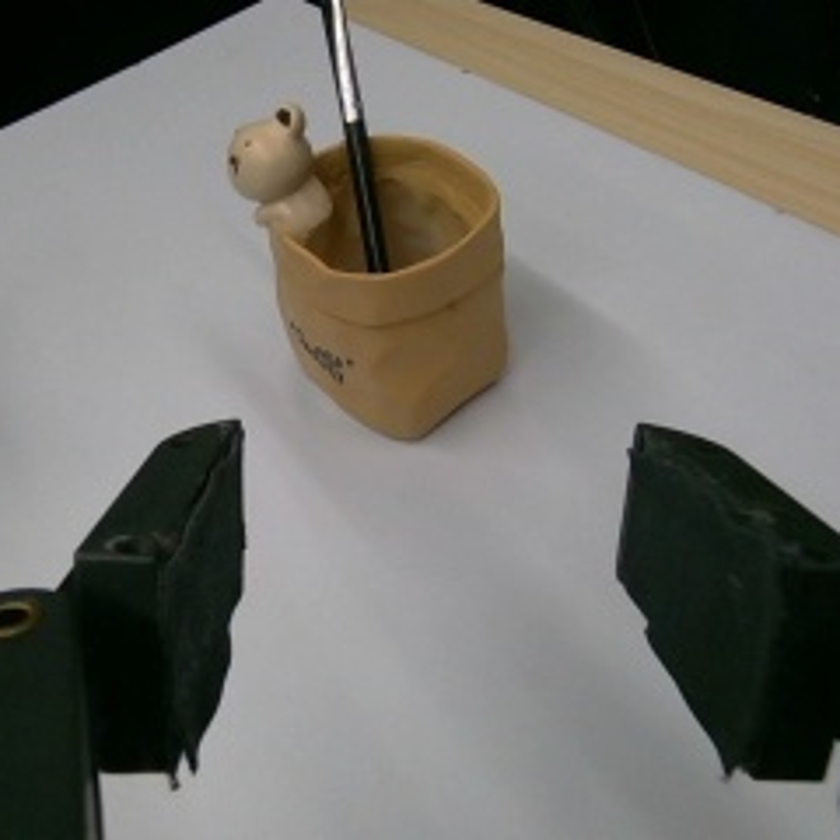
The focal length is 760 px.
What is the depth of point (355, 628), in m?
0.233
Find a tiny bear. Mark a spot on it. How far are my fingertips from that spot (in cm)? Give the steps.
Where the fingertips would meet: at (419, 464), depth ≈ 11.2 cm
Tiny bear: at (271, 155), depth ≈ 22.6 cm
Ahead = object depth - fingertip depth = 22.6 - 11.2 = 11.4 cm
Right of the fingertips ≈ -3.5 cm
Down from the fingertips ≈ -8.5 cm
Straight-line distance = sqrt(ahead^2 + right^2 + down^2) = sqrt(11.4^2 + (-3.5)^2 + (-8.5)^2) = 14.6 cm
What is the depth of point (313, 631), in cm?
23.5
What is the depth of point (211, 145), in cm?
43.7
